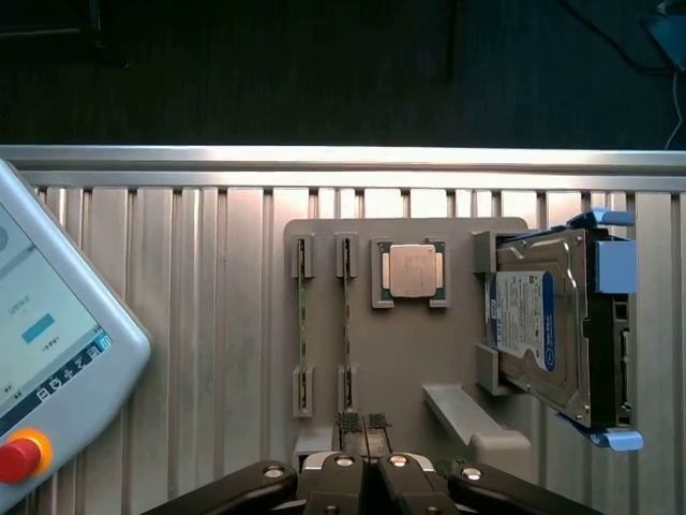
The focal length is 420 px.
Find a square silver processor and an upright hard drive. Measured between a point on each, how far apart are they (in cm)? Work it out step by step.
Square silver processor: at (412, 268), depth ≈ 34.4 cm
Upright hard drive: at (541, 328), depth ≈ 25.5 cm
Offset across the image ≈ 7.3 cm
Depth offset = 34.4 - 25.5 = 8.9 cm
Distance = √(offset across the image² + depth offset²) = √(7.3² + 8.9²) = 11.5 cm
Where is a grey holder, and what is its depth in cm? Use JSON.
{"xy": [412, 370], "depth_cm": 35.6}
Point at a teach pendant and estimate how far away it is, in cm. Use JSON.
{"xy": [54, 355], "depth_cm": 32.9}
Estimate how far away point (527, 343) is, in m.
0.273
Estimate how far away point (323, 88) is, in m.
1.211
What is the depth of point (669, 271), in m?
0.369
